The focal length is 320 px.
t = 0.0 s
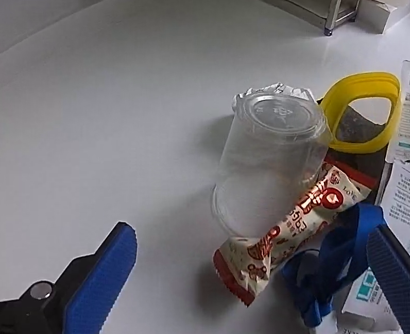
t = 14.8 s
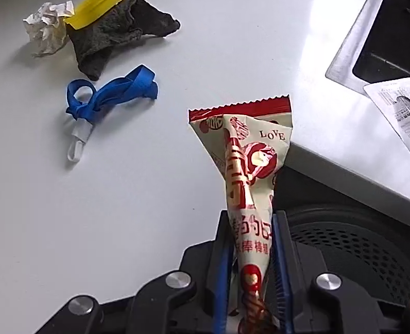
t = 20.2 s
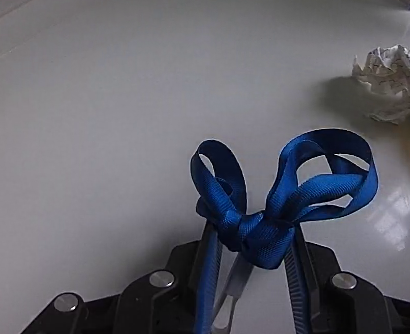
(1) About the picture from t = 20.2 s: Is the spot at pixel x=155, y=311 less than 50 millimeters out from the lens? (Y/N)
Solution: N
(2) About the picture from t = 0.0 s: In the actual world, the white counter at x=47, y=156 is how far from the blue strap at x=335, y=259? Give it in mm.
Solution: about 249 millimeters
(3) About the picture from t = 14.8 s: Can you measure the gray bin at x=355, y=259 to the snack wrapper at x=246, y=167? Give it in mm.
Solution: about 312 millimeters
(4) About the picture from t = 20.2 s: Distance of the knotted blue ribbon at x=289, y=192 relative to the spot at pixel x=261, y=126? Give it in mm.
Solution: about 107 millimeters
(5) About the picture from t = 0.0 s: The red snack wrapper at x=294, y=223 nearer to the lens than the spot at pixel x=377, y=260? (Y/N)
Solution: N
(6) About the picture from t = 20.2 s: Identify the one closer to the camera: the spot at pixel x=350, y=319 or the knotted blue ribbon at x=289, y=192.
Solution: the spot at pixel x=350, y=319
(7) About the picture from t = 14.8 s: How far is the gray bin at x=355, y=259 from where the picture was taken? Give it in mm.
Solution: about 349 millimeters
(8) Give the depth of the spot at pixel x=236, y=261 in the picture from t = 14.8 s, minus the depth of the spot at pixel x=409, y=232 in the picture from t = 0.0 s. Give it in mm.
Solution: -72 millimeters
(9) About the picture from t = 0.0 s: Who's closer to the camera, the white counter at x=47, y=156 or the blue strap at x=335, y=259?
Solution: the blue strap
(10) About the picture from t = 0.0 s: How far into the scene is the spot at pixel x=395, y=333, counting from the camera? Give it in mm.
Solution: about 166 millimeters
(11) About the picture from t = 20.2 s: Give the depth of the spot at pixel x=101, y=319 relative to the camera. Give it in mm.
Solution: about 75 millimeters
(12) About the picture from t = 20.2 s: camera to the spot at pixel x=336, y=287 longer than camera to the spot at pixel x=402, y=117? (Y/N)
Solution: N
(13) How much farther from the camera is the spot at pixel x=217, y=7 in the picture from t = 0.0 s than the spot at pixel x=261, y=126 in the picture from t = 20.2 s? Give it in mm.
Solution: 198 millimeters
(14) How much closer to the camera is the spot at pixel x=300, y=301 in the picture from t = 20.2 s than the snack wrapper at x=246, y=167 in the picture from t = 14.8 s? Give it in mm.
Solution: 38 millimeters
